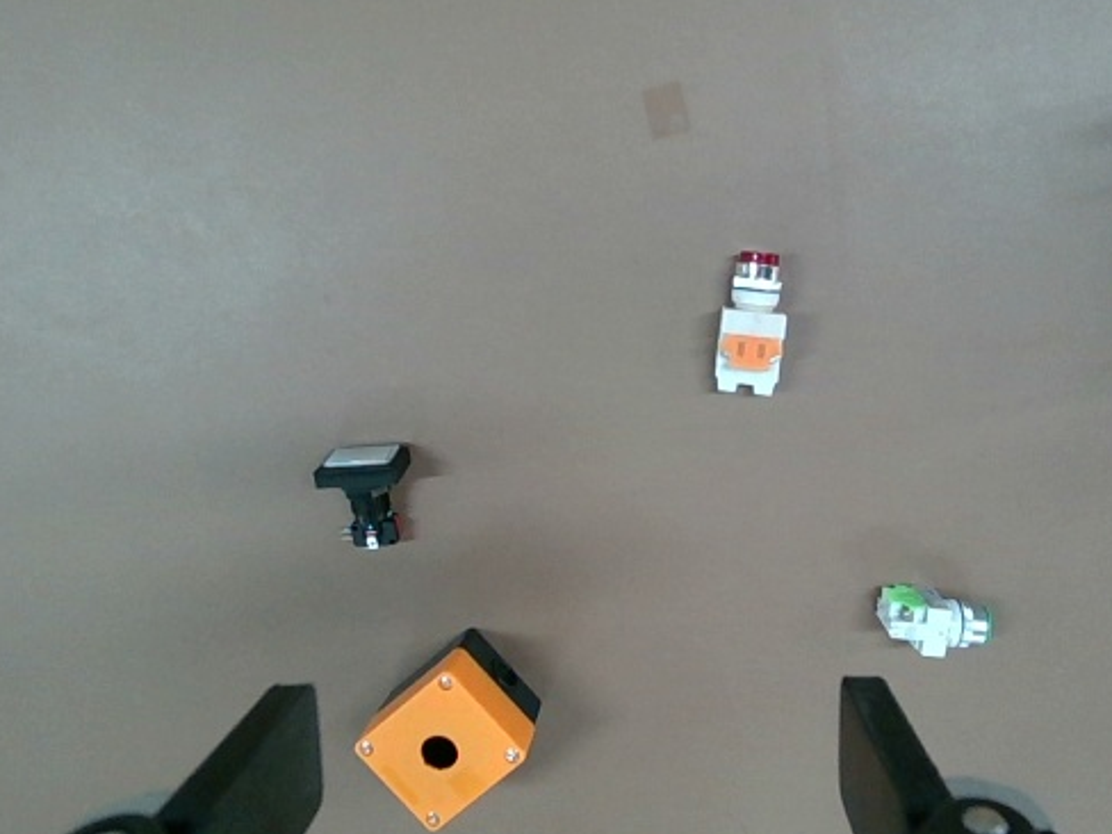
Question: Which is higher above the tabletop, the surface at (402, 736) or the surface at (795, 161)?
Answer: the surface at (402, 736)

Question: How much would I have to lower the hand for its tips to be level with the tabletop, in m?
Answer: roughly 0.381 meters

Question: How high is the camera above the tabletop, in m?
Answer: roughly 0.534 meters

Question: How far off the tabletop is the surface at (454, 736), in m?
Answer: roughly 0.068 meters

